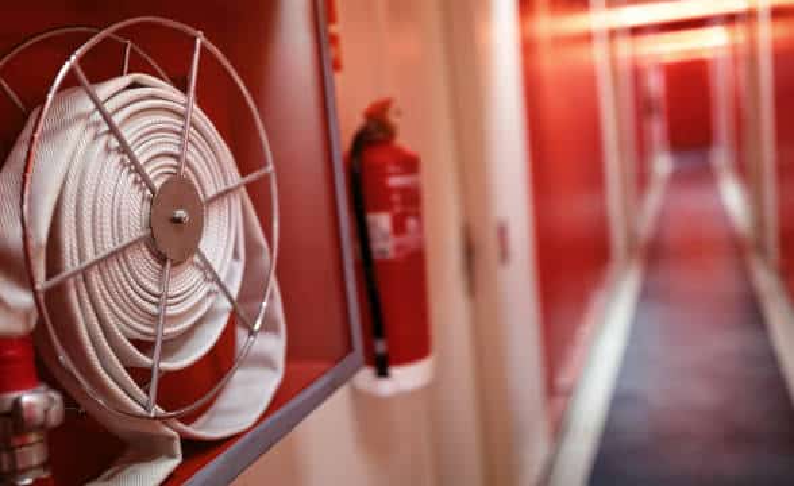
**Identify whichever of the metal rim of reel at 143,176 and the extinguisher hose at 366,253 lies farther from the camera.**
The extinguisher hose

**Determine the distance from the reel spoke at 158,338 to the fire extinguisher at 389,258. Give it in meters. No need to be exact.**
0.7 meters

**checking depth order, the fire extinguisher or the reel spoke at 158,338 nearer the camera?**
The reel spoke

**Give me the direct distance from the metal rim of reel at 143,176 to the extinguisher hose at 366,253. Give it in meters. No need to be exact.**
0.7 meters

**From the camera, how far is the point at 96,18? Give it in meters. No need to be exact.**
1.5 meters

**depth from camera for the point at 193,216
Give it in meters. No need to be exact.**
1.5 meters

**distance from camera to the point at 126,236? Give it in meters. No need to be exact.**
1.4 meters

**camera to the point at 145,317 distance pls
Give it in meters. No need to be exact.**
1.4 meters

